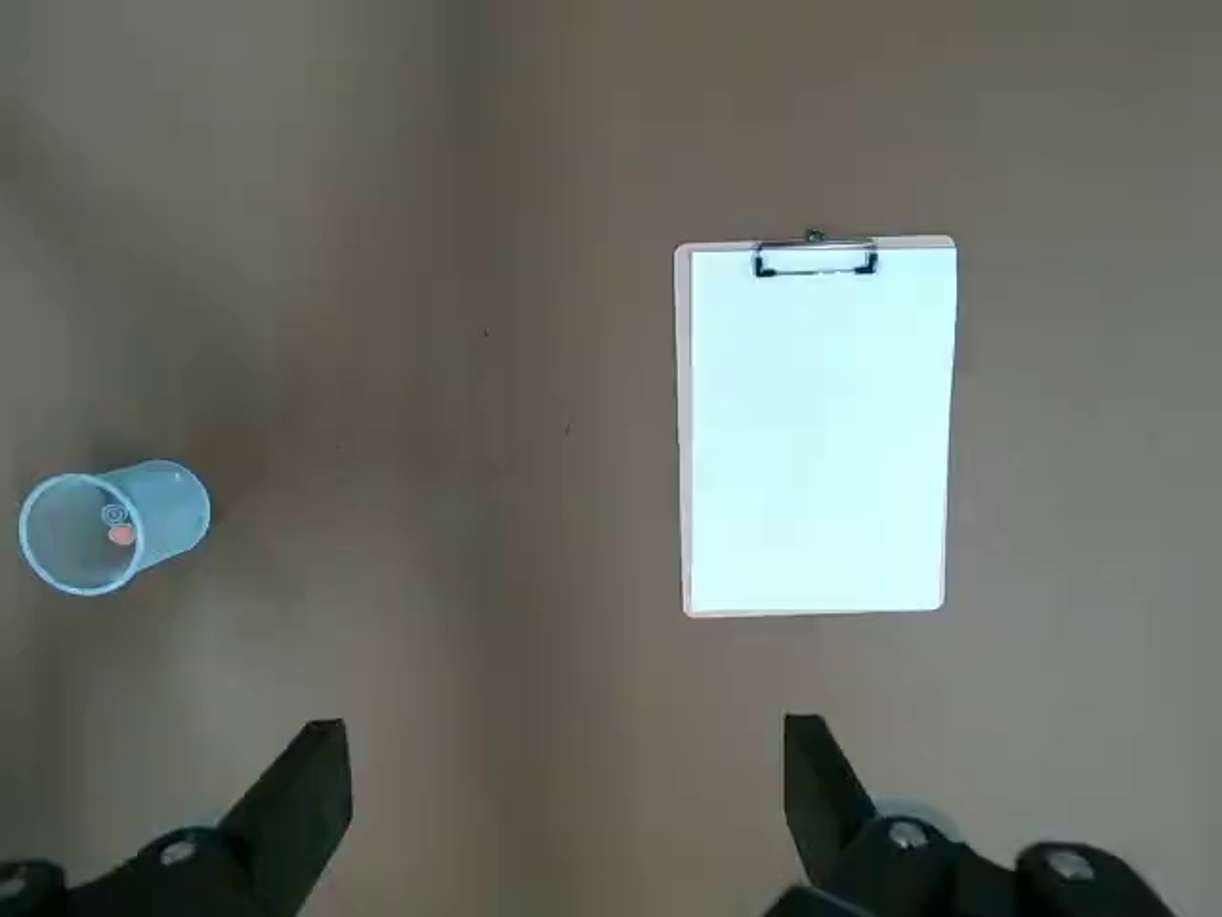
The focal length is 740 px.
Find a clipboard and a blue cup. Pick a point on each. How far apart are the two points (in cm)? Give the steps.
Clipboard: at (812, 339), depth ≈ 59.6 cm
Blue cup: at (96, 530), depth ≈ 57.7 cm
Difference in the image plane ≈ 58.8 cm
Depth difference = 59.6 − 57.7 = 1.9 cm
Distance = √(difference in the image plane² + depth difference²) = √(58.8² + 1.9²) = 58.8 cm
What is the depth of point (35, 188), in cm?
58.7
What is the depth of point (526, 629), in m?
0.64
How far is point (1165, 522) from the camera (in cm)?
61.3
